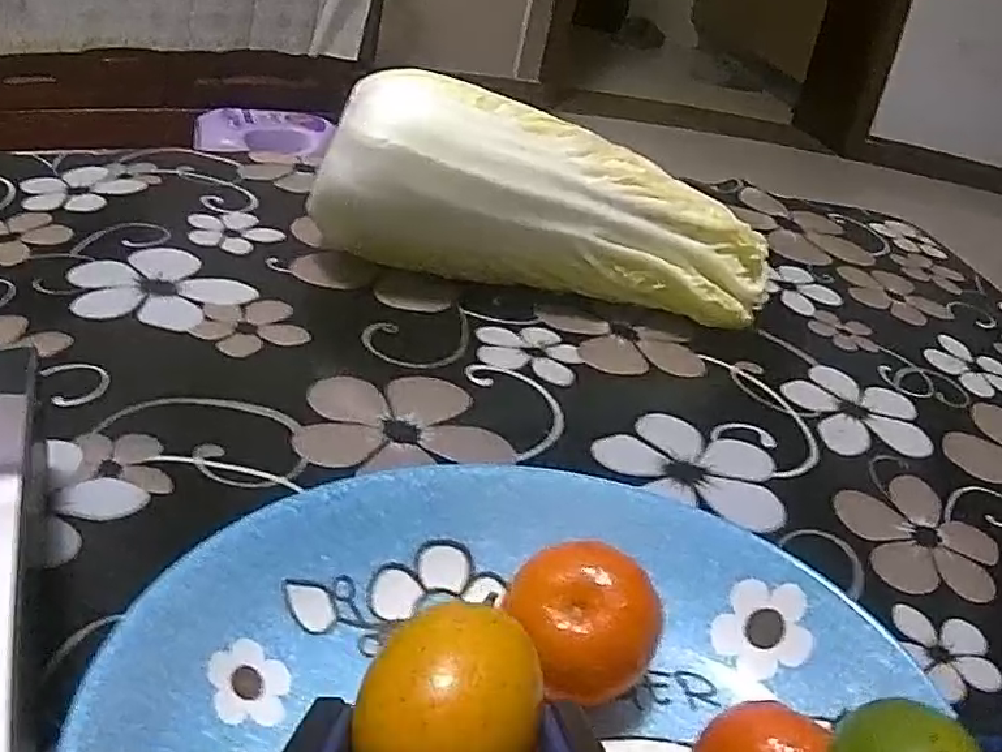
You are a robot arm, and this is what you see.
Query: Would the pale whole napa cabbage make it through a 5 cm-wide passage?
Result: no
Query: Guess how far the yellow-orange oval fruit is from the lens.
Result: 14.4 cm from the camera.
Query: Can you tell how far the round orange mandarin is from the camera?
Result: I'd say 22.3 cm.
